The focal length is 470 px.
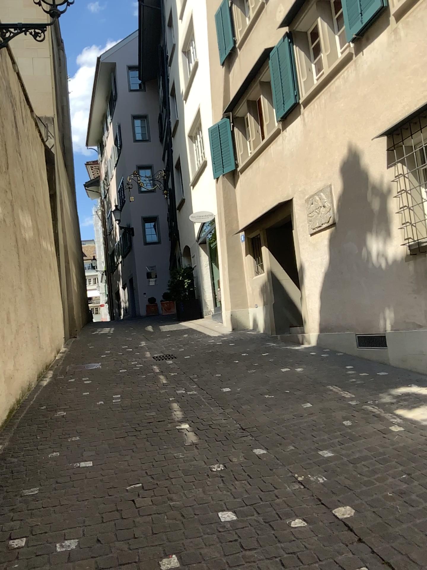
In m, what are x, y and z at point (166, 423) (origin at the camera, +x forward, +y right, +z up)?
(4.39, -0.44, -1.29)

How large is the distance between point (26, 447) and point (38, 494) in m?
0.91

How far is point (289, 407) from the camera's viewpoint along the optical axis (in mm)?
4645

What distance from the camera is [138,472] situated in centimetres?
336

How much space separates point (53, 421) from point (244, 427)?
1.85 meters

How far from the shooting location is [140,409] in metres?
4.82

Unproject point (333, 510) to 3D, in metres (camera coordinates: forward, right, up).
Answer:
(2.74, 0.69, -1.30)

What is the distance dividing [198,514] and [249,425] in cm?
153

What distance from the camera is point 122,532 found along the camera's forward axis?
2.61 meters

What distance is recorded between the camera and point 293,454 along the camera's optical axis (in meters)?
3.55

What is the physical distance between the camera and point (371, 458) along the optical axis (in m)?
3.37

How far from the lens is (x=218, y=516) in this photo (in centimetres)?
272

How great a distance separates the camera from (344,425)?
405cm

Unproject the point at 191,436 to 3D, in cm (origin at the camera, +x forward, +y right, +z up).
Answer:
(403, -20, -130)

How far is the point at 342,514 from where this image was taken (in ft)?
8.81
